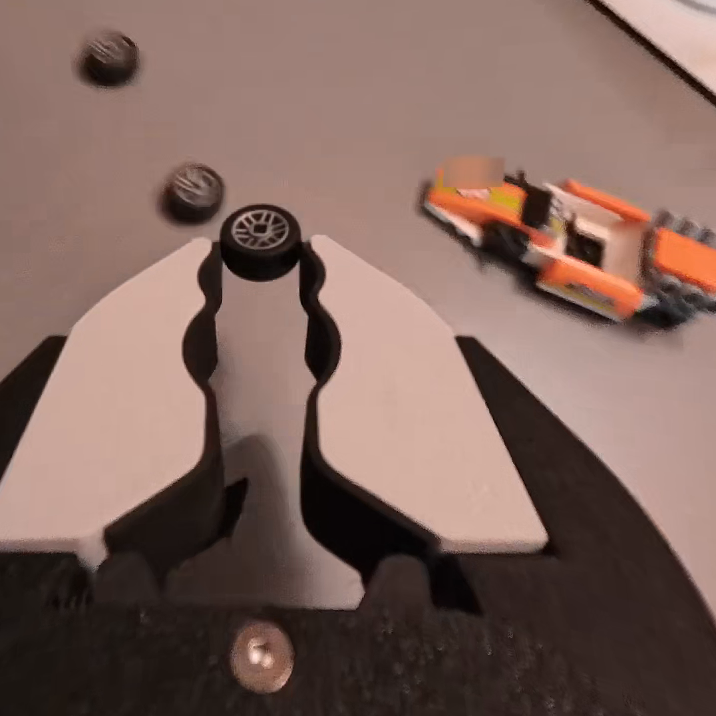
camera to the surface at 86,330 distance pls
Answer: 9 cm
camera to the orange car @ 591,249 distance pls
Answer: 23 cm
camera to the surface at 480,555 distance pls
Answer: 7 cm
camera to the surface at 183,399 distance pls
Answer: 8 cm
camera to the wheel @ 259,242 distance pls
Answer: 13 cm
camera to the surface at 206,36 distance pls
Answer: 21 cm
